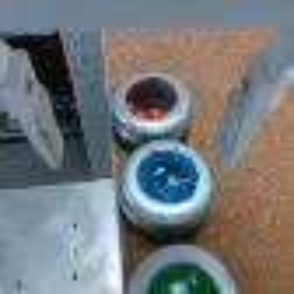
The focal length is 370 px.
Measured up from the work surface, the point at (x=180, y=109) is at 37mm.
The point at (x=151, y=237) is 0mm above the work surface.
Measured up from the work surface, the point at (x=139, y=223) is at 25mm.
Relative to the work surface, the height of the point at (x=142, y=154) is 41mm.
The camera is 263mm above the work surface.
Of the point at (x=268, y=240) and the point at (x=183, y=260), the point at (x=268, y=240) is lower.
